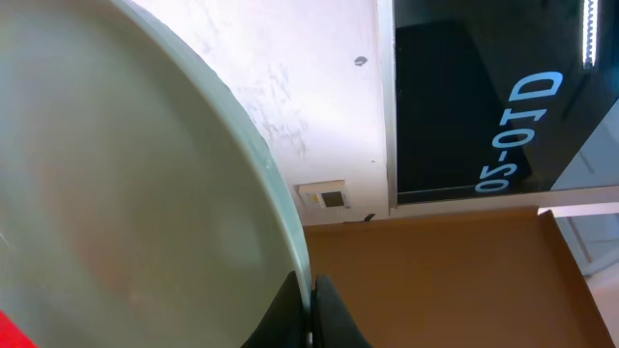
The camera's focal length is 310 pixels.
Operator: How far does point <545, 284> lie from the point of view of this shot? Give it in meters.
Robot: About 0.861 m
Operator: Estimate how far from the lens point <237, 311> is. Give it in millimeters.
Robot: About 120 mm
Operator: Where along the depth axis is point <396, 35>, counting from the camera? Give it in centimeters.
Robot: About 51.9 cm
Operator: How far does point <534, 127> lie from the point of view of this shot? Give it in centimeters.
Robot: About 71.7 cm
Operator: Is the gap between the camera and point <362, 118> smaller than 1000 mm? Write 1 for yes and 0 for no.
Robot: 1
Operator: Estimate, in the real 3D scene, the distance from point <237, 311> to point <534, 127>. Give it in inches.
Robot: About 32.6 in
